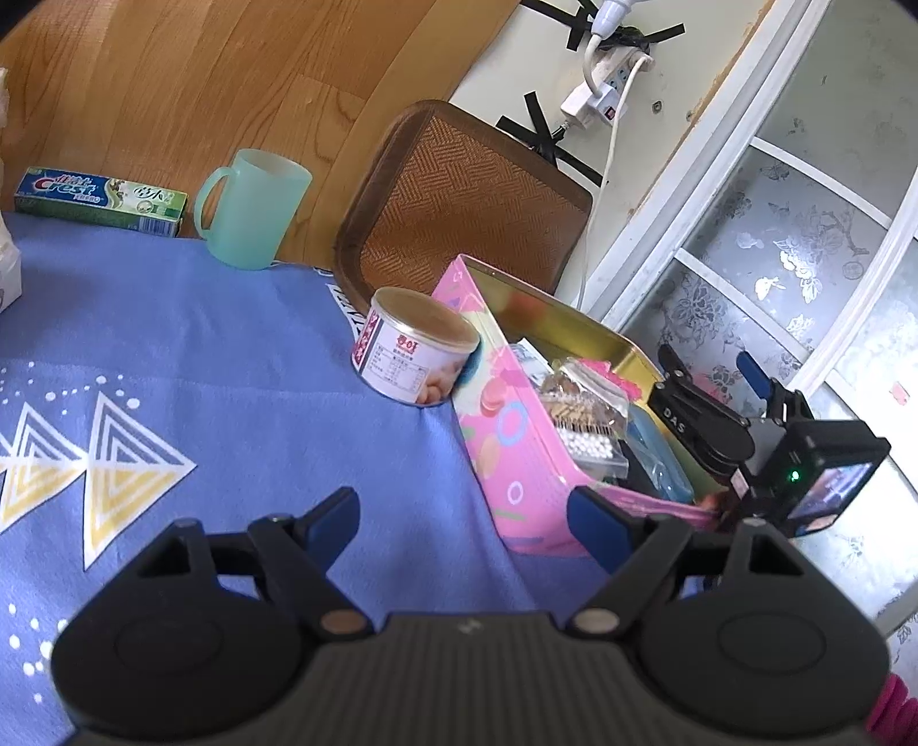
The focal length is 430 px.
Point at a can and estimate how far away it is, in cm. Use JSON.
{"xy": [412, 348], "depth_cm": 28.4}
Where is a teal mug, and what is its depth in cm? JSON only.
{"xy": [265, 187], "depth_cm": 30.5}
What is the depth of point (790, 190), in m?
0.498
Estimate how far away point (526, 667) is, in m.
0.049
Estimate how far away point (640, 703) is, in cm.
4.0
